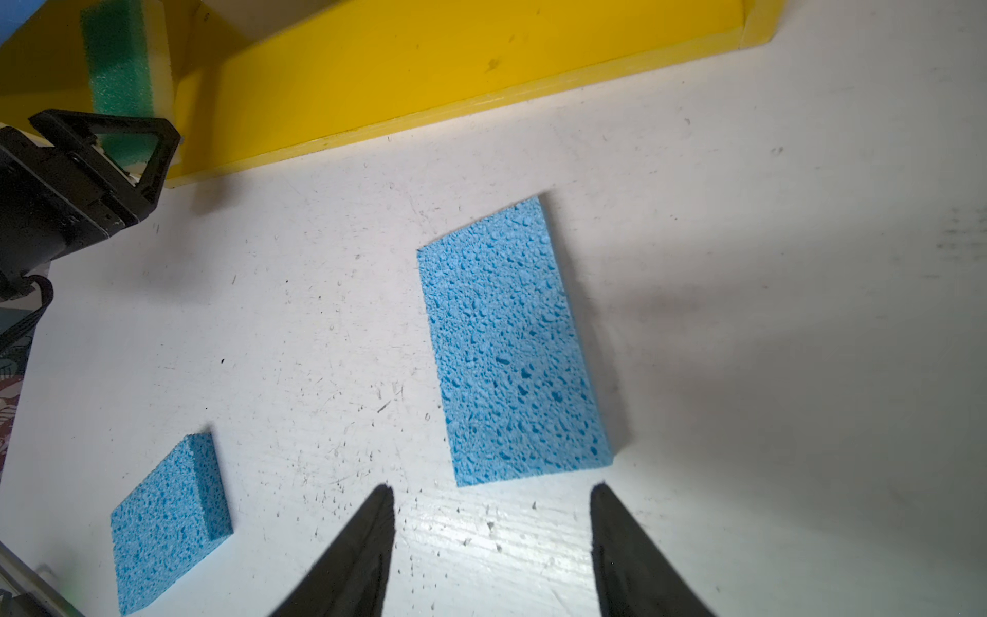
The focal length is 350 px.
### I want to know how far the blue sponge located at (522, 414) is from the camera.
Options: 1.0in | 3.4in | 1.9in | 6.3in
6.3in

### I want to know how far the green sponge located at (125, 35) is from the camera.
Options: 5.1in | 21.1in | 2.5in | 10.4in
10.4in

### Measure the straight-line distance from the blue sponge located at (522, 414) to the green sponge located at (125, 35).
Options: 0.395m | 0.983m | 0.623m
0.395m

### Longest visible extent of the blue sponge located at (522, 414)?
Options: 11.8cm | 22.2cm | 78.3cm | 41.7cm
11.8cm

